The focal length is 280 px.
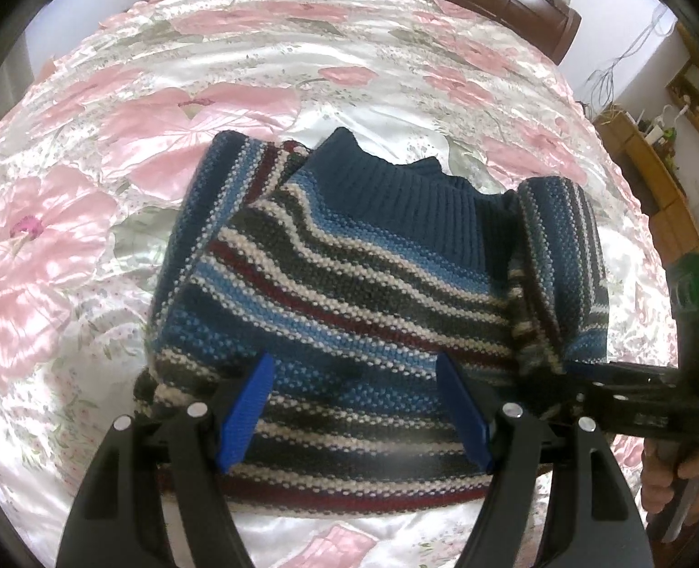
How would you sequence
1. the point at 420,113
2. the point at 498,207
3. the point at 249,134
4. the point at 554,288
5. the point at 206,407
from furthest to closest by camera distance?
the point at 420,113, the point at 498,207, the point at 249,134, the point at 554,288, the point at 206,407

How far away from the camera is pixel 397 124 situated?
271 millimetres

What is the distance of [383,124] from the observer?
262mm

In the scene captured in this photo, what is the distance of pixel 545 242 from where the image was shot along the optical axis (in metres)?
0.184

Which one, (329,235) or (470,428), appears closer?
(470,428)

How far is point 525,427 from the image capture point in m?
0.062

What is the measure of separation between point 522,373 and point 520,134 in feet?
1.459

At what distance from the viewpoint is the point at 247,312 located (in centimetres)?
14.0

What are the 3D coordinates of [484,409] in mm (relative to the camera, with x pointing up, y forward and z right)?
(-39, 74, 42)

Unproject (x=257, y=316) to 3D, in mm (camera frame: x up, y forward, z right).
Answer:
(-17, 143, -49)

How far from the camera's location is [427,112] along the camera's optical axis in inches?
12.34

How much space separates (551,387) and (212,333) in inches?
8.33

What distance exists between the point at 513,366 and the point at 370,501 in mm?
143

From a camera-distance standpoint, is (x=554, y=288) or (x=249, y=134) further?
(x=249, y=134)

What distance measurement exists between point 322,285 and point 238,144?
127mm

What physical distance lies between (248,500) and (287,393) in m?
0.063

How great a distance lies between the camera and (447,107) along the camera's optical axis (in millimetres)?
344

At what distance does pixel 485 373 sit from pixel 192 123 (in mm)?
313

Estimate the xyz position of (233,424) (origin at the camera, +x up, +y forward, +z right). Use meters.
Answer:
(-0.042, 0.071, -0.035)

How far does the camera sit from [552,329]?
168mm

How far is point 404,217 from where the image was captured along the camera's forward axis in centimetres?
20.3

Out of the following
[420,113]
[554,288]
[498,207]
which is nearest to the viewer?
[554,288]

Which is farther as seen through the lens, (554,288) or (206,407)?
(554,288)
